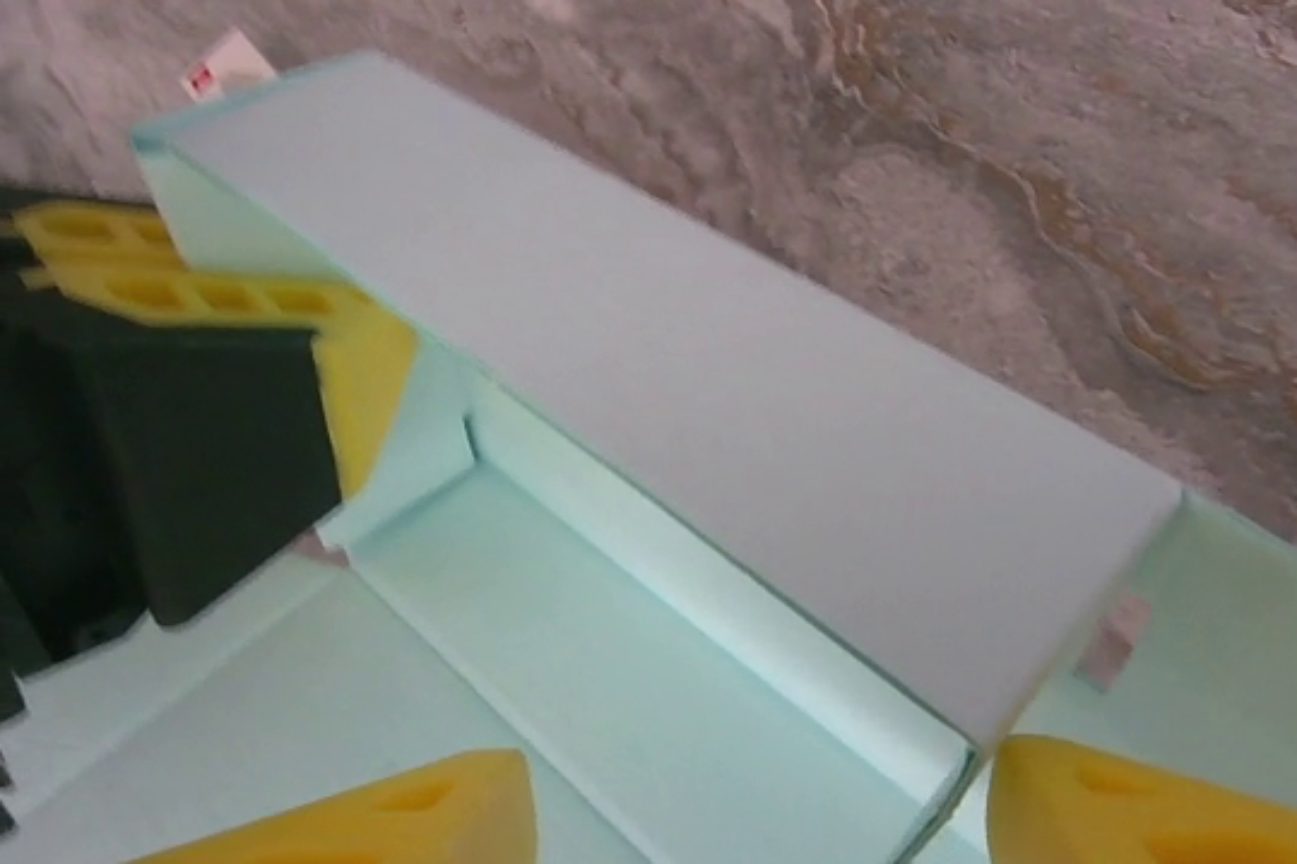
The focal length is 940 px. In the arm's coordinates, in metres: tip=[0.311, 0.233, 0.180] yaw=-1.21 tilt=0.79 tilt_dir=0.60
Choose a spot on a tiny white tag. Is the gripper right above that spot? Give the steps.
Tiny white tag: at (217, 66)
Spot straight below the gripper: (873, 763)
Error right in the picture ≈ -0.243 m
Error up in the picture ≈ 0.254 m
Picture right, in the arm's axes = (cos(yaw), sin(yaw)) = (cos(-1.21), sin(-1.21)) = (0.353, -0.936)
Picture up, in the arm's axes = (-sin(yaw), cos(yaw)) = (0.936, 0.353)
Move = error right × picture right + error up × picture up = -0.243 × (0.353, -0.936) + 0.254 × (0.936, 0.353) = (0.152, 0.317) m
New position = tip + move = (0.311, 0.233) + (0.152, 0.317) = (0.463, 0.550) m
Length of the move = √(0.152² + 0.317²) = 0.352 m
Lined up (within 0.02 m)? 0.352 ≥ 0.02, so no
